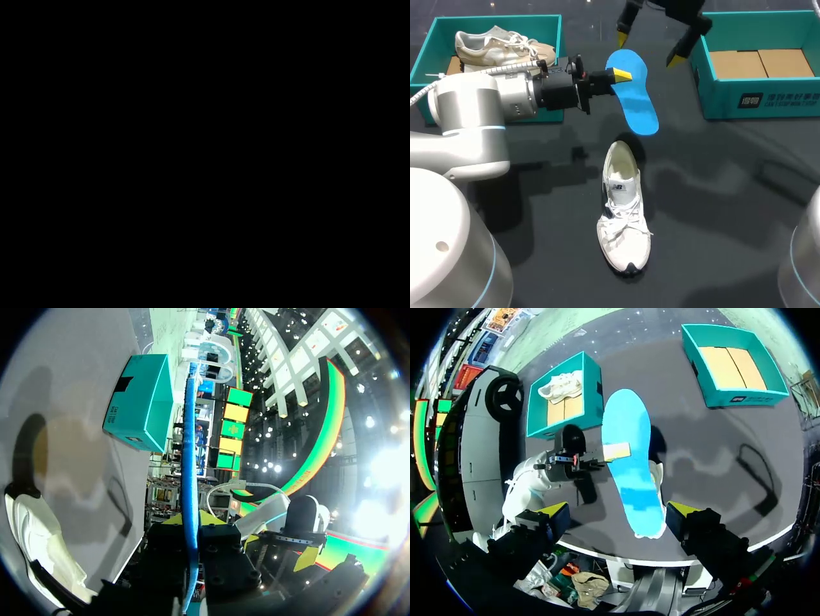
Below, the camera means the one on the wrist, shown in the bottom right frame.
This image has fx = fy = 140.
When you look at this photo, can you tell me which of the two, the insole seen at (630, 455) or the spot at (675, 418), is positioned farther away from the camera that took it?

the spot at (675, 418)

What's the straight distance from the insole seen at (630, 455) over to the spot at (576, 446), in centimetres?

12.3 cm

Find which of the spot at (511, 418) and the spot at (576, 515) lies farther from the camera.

the spot at (511, 418)

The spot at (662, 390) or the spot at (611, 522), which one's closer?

the spot at (662, 390)

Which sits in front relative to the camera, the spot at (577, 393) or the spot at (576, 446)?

the spot at (576, 446)

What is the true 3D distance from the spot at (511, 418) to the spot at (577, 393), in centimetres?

239.3 cm

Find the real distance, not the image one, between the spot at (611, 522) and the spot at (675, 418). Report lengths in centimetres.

48.4 cm

